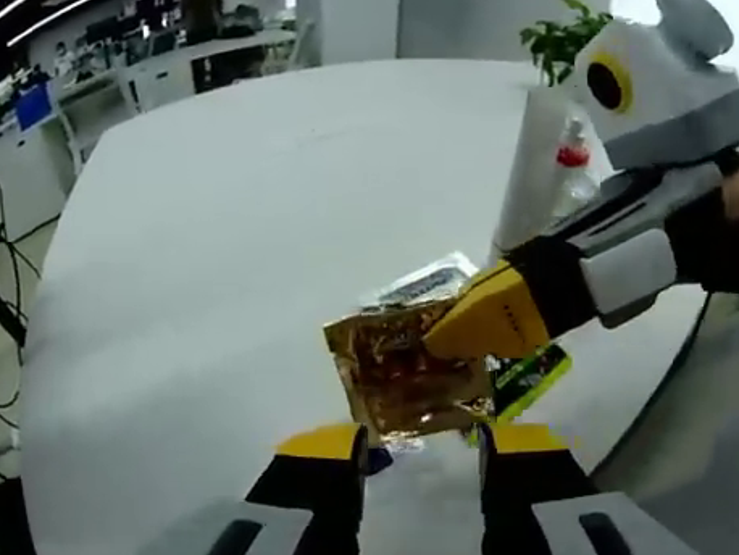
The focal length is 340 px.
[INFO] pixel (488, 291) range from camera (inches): 4.4
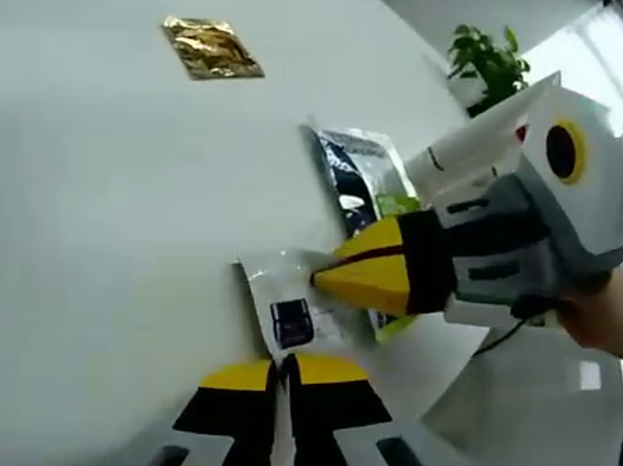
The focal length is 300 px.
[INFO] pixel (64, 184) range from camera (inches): 3.5
